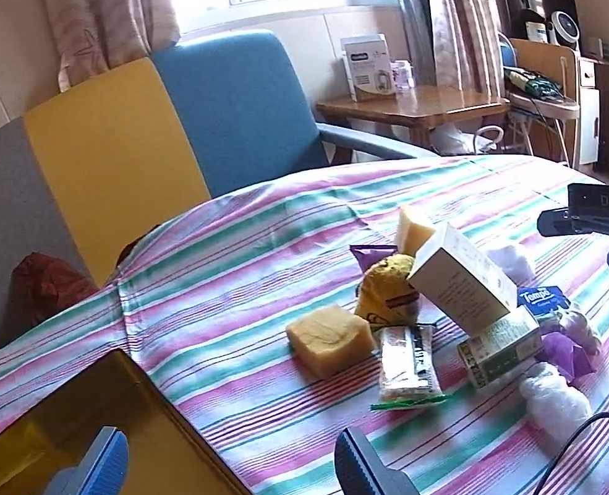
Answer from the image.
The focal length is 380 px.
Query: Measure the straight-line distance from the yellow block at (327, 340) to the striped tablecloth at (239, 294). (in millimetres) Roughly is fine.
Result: 169 mm
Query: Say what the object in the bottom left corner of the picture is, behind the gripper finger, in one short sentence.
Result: It is an open gold-coloured box or tray.
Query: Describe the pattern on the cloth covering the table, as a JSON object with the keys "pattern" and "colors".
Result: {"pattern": "stripes", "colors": ["white", "pink", "green", "blue"]}
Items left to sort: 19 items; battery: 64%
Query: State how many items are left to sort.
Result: 19 items
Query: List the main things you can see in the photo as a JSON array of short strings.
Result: ["tablecloth", "gold box", "yellow sponge-like blocks", "cartons", "snack packet", "tissue pack", "crumpled plastic", "sofa", "wooden side table", "curtains", "gripper fingers"]
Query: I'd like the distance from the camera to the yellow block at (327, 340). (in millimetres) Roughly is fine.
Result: 323 mm
